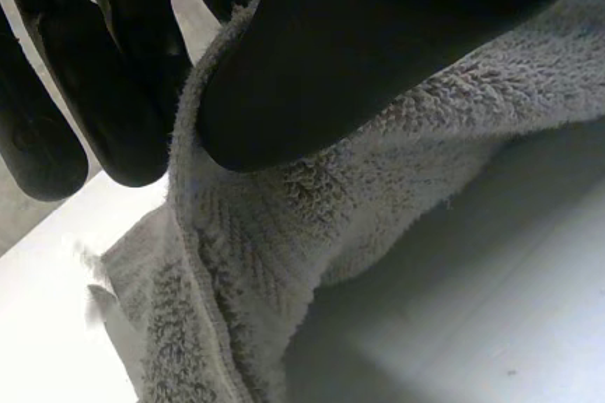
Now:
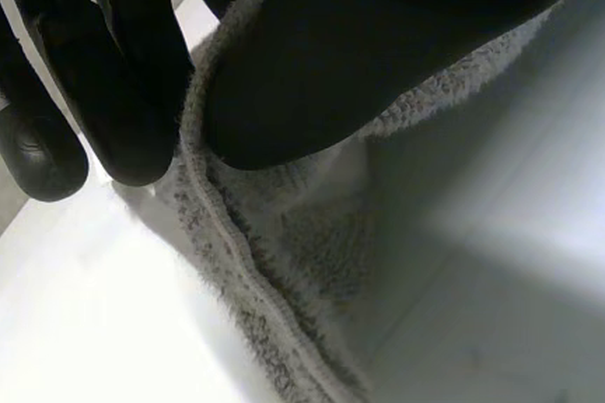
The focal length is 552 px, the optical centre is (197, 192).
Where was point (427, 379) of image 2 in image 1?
out of view
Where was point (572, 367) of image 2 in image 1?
out of view
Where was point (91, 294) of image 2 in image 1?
out of view
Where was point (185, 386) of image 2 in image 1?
out of view
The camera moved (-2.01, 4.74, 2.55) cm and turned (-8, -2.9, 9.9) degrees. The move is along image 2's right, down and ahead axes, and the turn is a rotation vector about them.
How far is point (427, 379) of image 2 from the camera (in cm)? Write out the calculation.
Match in image 1: out of view, so can't triangulate
Depth ≈ 15.5 cm
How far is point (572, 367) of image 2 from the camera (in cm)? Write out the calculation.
Match in image 1: out of view, so can't triangulate
Depth ≈ 13.2 cm
